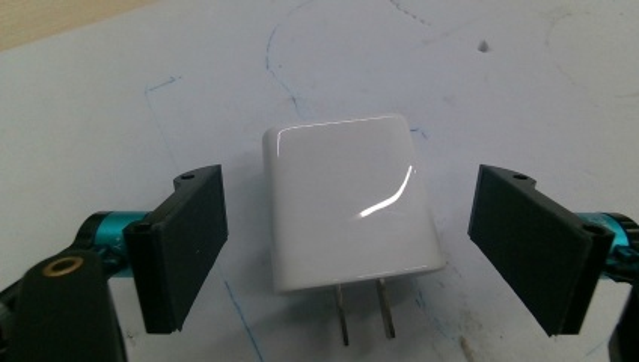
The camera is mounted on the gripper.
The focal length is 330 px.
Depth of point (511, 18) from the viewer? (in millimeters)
around 159 mm
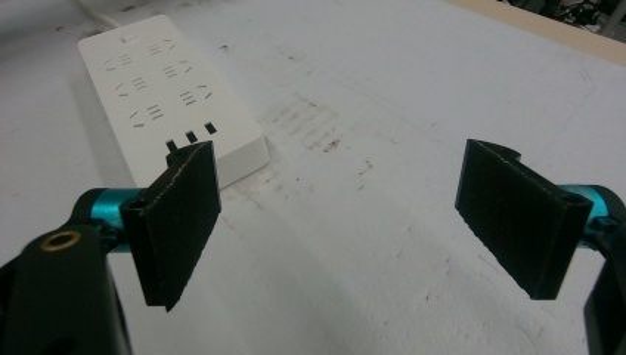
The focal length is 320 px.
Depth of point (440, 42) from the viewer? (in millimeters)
around 330 mm
